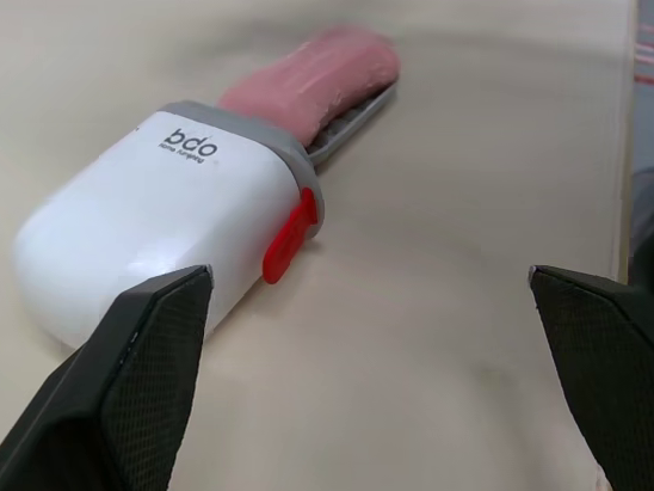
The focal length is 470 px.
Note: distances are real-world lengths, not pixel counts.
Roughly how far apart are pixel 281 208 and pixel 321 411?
0.198 ft

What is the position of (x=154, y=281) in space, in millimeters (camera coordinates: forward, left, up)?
(88, 33, -7)

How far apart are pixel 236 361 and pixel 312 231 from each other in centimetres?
5.1

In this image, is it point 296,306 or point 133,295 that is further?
point 296,306

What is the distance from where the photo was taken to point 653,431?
64 millimetres

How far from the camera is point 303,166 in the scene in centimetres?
14.9

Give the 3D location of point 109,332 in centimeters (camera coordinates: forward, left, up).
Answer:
(6.8, 3.2, -1.3)

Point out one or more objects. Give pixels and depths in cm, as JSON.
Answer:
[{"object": "red latch", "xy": [287, 234], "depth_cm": 14.3}]

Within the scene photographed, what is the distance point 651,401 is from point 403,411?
5.8 cm

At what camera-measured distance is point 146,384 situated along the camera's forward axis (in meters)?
0.067

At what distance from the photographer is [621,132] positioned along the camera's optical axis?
0.195 meters

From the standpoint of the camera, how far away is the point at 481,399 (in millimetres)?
112

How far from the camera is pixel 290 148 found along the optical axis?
14.9 cm

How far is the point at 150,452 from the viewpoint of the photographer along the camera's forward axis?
0.068 metres

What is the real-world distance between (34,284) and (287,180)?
7.5 centimetres

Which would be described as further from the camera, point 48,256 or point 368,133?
point 368,133

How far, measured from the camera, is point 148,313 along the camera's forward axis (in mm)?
72

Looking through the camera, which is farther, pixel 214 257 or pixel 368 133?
pixel 368 133
